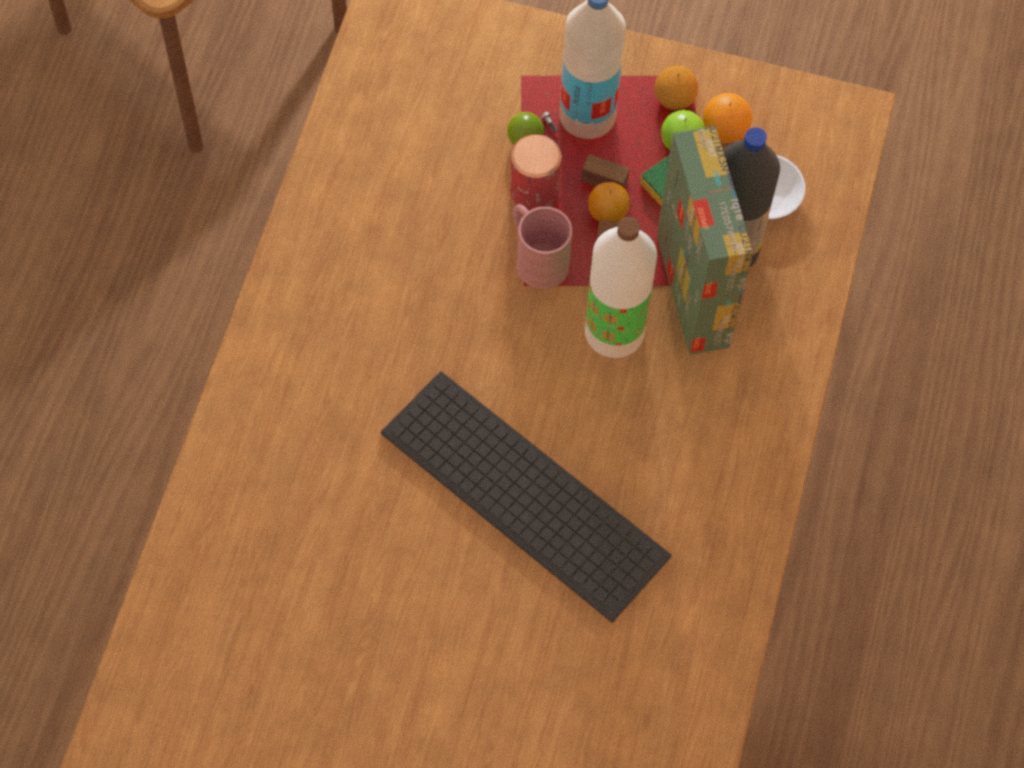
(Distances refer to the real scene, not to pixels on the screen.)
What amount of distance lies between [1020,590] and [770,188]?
1.047 meters

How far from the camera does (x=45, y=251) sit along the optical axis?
385.1cm

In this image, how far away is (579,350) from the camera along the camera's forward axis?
3.078 meters

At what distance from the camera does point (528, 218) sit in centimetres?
305.9

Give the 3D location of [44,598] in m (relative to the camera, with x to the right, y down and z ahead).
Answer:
(-0.796, 0.365, 3.561)

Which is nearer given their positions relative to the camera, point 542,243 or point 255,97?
point 542,243

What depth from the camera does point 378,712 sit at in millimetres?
2836

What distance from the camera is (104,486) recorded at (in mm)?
3651

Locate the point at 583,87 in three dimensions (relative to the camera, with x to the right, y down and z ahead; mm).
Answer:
(106, -441, 3110)

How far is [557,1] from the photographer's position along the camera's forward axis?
4111mm

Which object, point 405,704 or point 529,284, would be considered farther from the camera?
point 529,284

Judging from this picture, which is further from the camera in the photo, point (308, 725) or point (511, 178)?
point (511, 178)

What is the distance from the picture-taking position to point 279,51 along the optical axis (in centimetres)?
405.0

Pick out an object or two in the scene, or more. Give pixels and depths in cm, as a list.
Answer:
- block [603,172]: 316.5 cm
- bottle [620,289]: 288.3 cm

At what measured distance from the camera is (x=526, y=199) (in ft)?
10.302

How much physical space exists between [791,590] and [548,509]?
78.9 centimetres

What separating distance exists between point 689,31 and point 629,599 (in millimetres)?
1556

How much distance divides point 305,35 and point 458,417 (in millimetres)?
1323
